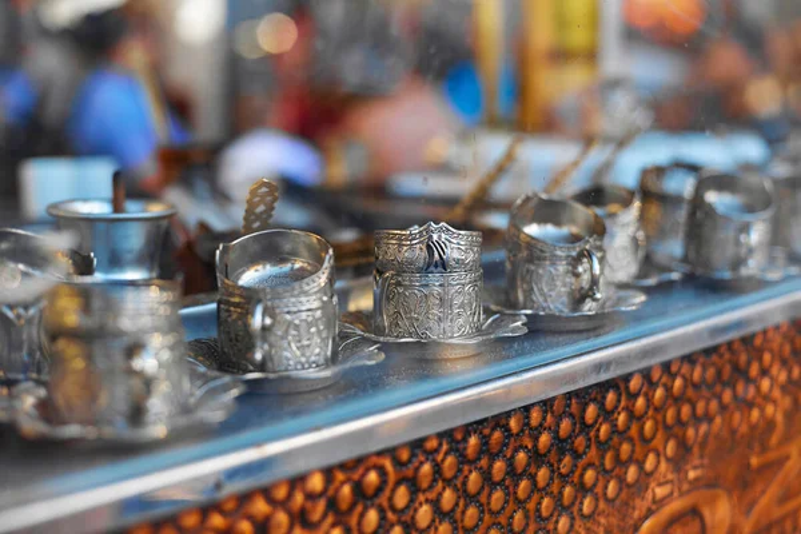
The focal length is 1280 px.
**What's the silver cup with handle at (277, 301)'s width? Give it in inches. Roughly is fine.**
About 2 inches, judging by the image.

**Can you estimate how long the silver saucer at (192, 417) is? Give it in inches. Roughly is fine.**
I'd put the silver saucer at (192, 417) at 4 inches.

**need distance the silver saucer at (192, 417) to the silver cup with handle at (277, 301)
Give it in inches. Roughly is fine.**
That's roughly 3 inches.

**How much distance separates the camera from the silver saucer at (192, 417)? Give it in inches. Roughly is fine.**
I'd estimate 22 inches.

